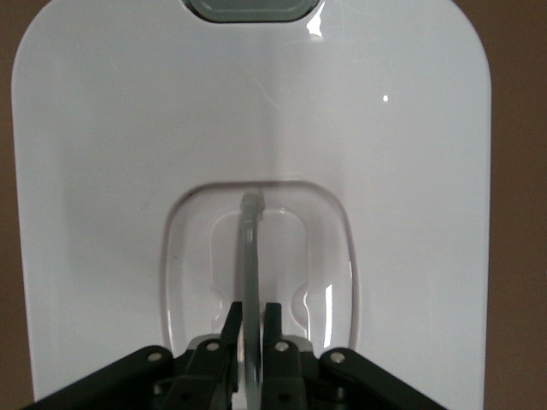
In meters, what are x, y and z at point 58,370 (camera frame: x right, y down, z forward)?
(-0.109, 0.081, 0.165)

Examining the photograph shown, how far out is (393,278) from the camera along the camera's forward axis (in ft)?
0.535

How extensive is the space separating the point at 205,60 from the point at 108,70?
4.5 cm

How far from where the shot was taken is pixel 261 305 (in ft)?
0.532

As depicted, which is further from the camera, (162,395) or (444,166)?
(444,166)

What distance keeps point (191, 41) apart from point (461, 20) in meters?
0.125

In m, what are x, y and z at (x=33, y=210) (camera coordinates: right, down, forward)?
(-0.116, 0.001, 0.156)

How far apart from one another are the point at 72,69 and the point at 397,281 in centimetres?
18.3

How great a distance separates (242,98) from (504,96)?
0.410 feet

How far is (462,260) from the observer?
16.2 centimetres

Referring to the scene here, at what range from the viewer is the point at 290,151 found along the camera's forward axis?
15.6 centimetres

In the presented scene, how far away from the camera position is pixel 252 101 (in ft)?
0.501

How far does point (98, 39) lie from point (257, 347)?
0.155 meters

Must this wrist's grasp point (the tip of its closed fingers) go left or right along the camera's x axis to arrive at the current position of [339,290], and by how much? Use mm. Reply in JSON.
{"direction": "right", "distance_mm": 41}

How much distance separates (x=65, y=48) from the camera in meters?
0.149

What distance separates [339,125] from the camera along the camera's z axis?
0.155 meters

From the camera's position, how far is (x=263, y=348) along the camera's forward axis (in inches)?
4.82

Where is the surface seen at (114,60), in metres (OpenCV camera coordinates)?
(-0.074, -0.068, 0.150)

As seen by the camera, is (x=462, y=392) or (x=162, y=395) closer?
(x=162, y=395)

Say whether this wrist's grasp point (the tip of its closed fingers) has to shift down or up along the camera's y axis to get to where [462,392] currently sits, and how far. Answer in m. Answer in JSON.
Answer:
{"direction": "down", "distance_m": 0.032}

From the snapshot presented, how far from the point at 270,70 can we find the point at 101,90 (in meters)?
0.078

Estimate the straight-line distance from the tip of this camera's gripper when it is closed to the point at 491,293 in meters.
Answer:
0.121

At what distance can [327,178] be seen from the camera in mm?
157

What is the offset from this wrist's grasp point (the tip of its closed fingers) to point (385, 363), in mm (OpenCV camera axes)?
(66, 16, 3)

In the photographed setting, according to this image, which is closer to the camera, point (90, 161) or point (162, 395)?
point (162, 395)
